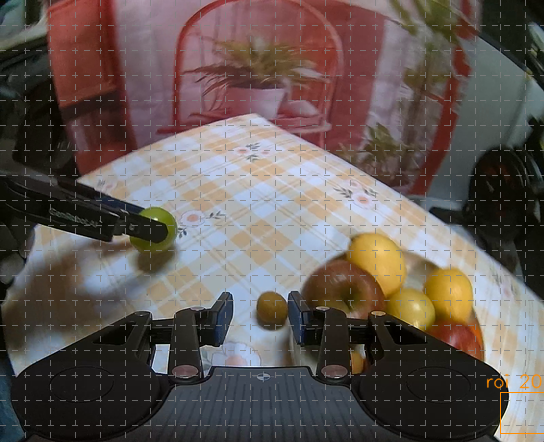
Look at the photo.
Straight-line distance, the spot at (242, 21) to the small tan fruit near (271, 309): 57.1 cm.
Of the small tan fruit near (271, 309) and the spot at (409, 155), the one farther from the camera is the spot at (409, 155).
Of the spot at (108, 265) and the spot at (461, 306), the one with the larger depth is the spot at (108, 265).
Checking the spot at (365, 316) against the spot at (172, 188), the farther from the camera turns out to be the spot at (172, 188).
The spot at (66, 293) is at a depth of 20.7 cm.
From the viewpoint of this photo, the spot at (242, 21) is 40.3 cm away.
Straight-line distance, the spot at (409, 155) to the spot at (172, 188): 75.8 cm.
